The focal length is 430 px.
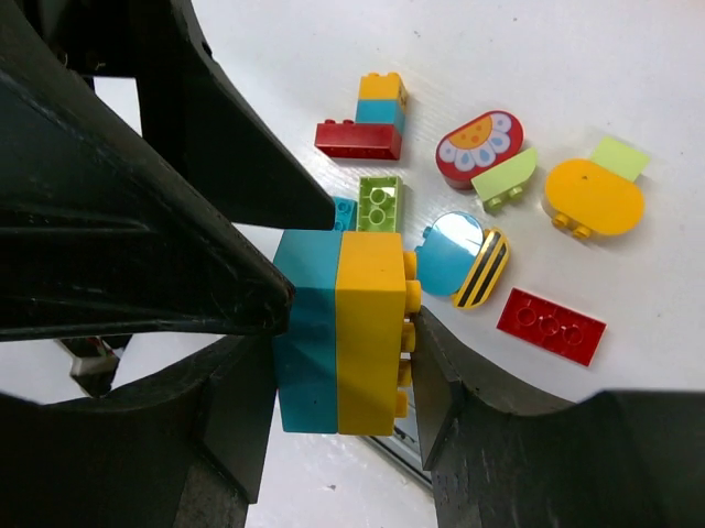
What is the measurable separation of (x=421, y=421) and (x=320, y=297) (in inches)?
1.67

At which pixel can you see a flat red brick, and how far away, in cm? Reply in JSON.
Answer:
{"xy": [550, 326], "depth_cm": 29.4}

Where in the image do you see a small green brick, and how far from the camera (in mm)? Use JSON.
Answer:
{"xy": [380, 202], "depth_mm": 334}

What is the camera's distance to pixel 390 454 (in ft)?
1.12

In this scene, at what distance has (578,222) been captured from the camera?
285mm

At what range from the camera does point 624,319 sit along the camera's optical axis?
0.30m

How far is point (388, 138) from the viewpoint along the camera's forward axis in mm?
327

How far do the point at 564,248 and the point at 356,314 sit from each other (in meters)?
0.25

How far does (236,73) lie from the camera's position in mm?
407

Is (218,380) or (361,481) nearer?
(218,380)

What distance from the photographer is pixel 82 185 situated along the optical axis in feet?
0.28

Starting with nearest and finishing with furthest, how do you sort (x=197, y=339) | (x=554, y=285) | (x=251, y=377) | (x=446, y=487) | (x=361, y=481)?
(x=446, y=487) → (x=251, y=377) → (x=554, y=285) → (x=361, y=481) → (x=197, y=339)

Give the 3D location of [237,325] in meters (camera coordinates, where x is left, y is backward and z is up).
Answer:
(0.029, -0.099, -0.015)

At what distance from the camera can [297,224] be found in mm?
169

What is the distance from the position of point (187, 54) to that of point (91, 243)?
0.09m

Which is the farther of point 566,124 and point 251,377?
point 566,124

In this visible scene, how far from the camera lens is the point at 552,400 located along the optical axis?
0.235ft

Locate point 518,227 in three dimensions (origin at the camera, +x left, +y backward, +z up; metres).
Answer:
(-0.117, -0.323, 0.025)

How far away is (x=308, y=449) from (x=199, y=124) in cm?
28.6
